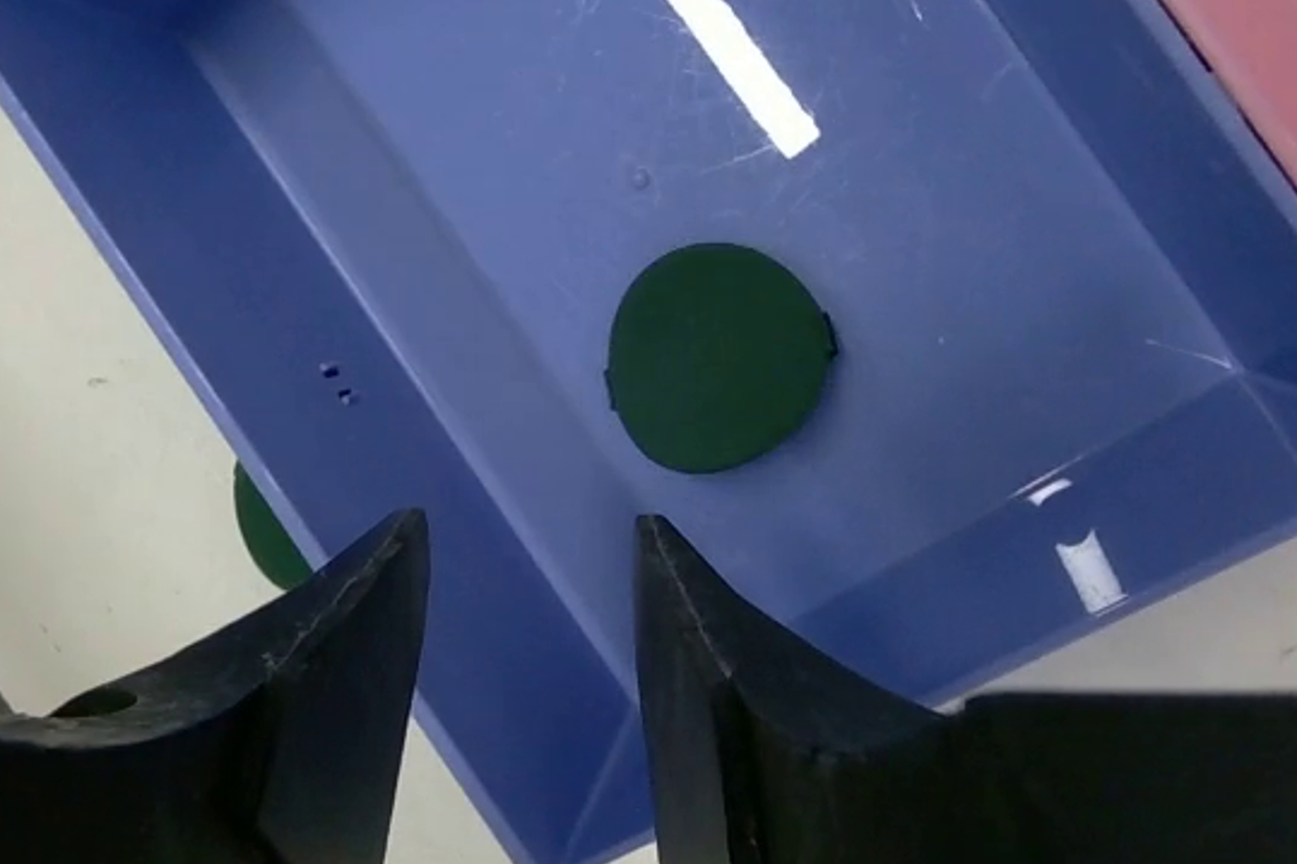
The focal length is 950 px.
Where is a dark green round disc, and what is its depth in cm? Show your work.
Location: (720, 335)
Edges: (633, 438), (793, 278)
Size in pixels = √((793 − 633)² + (438 − 278)²) = 226 px
Real size ≈ 5.2 cm
Distance = focal length × real size ÷ size in pixels = 950 × 5.2 ÷ 226 = 21.9 cm
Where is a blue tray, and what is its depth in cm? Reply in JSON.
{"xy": [378, 107], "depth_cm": 23.7}
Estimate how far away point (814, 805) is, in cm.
4.6
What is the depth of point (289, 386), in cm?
20.3
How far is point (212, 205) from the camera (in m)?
0.219
